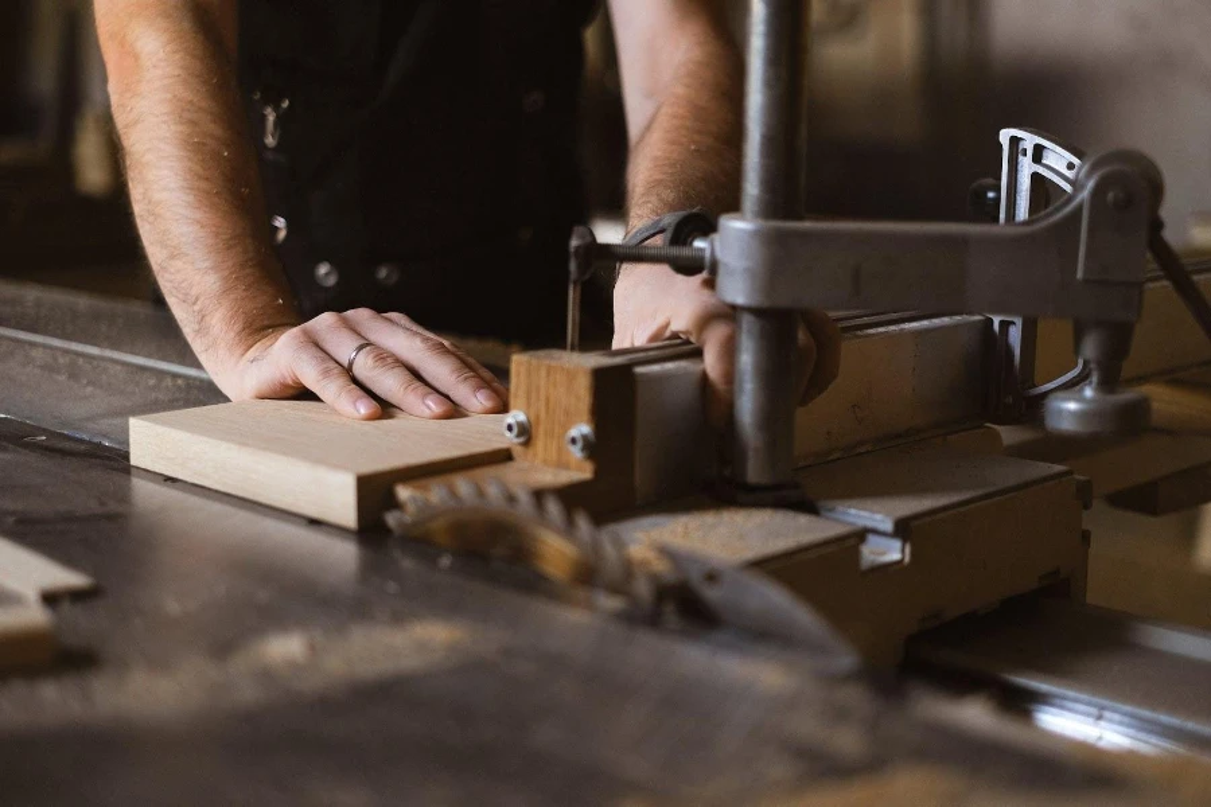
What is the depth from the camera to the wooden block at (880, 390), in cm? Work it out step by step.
Edge pixels: (797, 412), (987, 363)
Actual size parallel to the image plane ≈ 12.7 cm
Size in the image = √((987 - 797)² + (412 - 363)²) = 196 px
Focal length ≈ 2890 px
Distance from the camera = focal length · actual size / size in the image = 2890 · 12.7 / 196 = 187.3 cm
